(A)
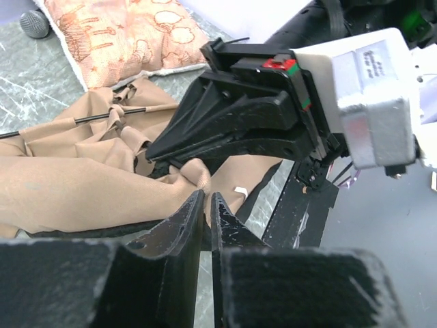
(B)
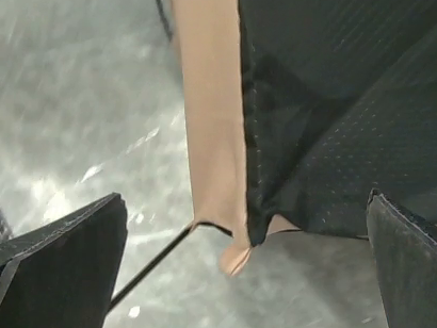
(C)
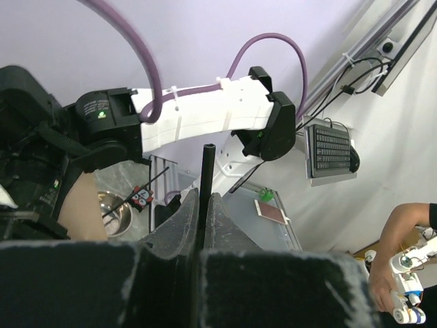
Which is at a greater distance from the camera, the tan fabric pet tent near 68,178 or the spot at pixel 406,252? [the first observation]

The spot at pixel 406,252 is further away.

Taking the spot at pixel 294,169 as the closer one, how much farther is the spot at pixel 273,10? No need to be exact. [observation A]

120 millimetres farther.

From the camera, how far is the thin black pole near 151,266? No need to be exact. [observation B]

It's roughly 500 millimetres from the lens.

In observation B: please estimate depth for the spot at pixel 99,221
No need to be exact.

It's about 129 millimetres away.

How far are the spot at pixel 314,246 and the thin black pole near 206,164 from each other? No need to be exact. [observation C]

That's roughly 1781 millimetres.

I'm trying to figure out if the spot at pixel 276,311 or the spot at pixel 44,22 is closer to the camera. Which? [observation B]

The spot at pixel 276,311, by the look of it.

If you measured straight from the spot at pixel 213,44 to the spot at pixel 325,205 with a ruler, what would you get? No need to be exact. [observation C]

My estimate is 1072 millimetres.

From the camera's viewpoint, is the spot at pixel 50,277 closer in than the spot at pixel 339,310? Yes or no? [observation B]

Yes.

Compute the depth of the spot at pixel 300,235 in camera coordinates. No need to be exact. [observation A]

Depth: 548 millimetres.

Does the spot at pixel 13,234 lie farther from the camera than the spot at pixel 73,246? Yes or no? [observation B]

Yes.

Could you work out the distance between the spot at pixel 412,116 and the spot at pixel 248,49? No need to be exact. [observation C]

Approximately 794 millimetres.

